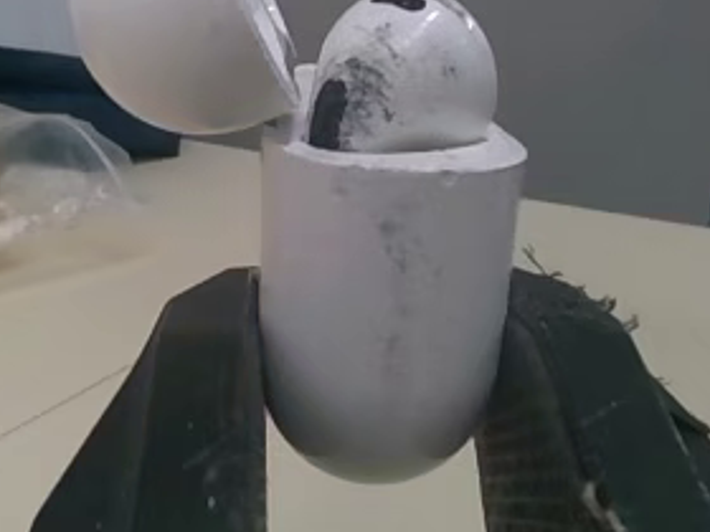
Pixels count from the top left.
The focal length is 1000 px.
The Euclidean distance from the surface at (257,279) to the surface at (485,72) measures 1.1 in.
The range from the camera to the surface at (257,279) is 3.5 in.
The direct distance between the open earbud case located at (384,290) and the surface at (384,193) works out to 0.3 in.
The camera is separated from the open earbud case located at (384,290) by 3.0 in.
